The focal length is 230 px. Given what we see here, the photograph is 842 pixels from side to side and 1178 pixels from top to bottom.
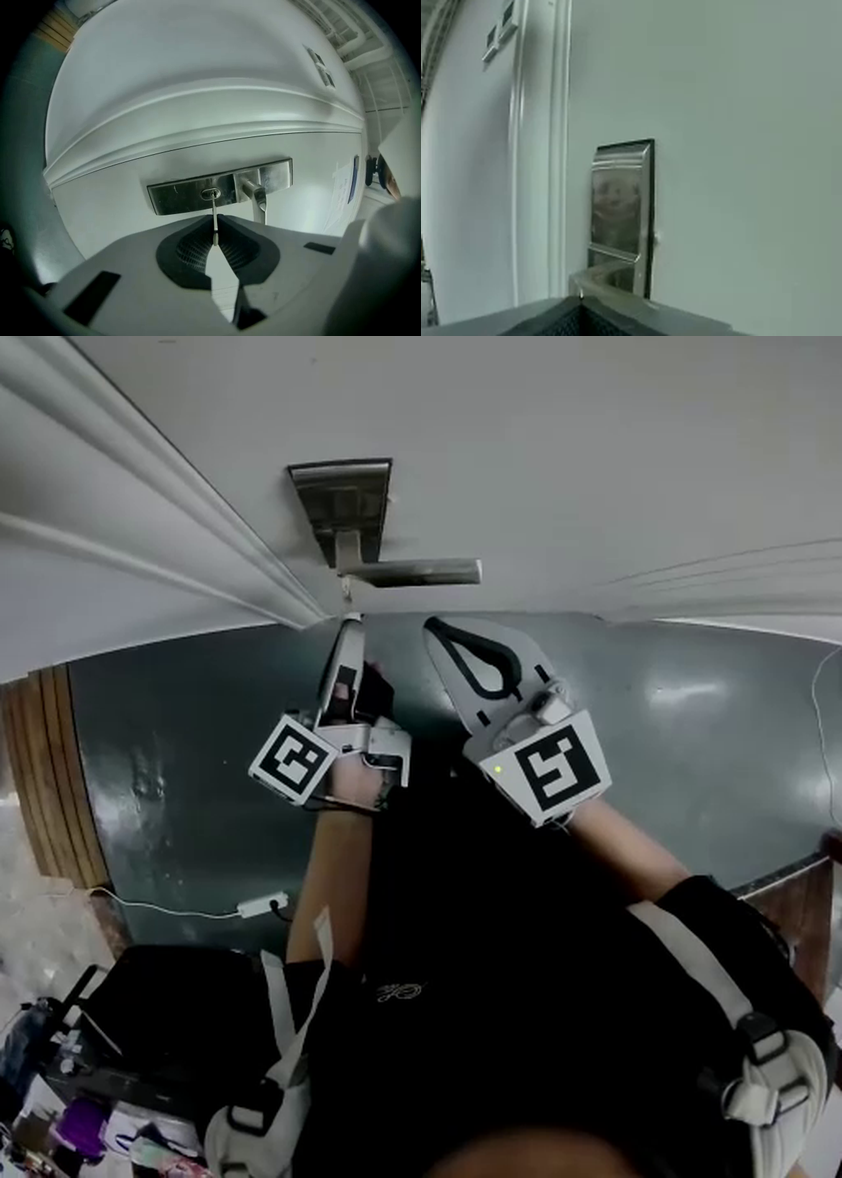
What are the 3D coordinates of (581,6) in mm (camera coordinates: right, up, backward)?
(-60, 224, -283)

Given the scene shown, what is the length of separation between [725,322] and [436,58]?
8.552 ft

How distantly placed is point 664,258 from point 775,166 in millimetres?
111

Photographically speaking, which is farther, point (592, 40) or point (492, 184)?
point (492, 184)

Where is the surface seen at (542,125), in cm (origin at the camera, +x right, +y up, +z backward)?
(-11.9, 6.1, -30.0)

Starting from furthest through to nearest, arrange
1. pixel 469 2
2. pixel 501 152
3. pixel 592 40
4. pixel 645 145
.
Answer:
pixel 469 2 → pixel 501 152 → pixel 592 40 → pixel 645 145

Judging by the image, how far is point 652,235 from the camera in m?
0.198

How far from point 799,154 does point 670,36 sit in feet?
0.470

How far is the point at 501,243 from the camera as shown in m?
0.402

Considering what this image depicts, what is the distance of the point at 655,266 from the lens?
0.639 feet

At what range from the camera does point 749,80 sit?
160 millimetres

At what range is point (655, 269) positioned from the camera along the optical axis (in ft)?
0.638

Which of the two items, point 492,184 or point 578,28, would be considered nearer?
point 578,28

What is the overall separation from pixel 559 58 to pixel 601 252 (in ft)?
0.849

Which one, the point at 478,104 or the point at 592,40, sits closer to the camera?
the point at 592,40

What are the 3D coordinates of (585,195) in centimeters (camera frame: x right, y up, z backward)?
(-5.0, -3.1, -25.3)

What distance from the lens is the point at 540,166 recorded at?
29.6 centimetres

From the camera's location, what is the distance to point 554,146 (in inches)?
11.43

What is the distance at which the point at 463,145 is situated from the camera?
25.49 inches

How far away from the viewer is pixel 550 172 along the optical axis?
0.950ft

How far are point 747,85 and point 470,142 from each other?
696 millimetres

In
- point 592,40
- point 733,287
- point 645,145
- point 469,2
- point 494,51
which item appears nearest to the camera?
point 733,287

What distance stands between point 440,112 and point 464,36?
612 mm
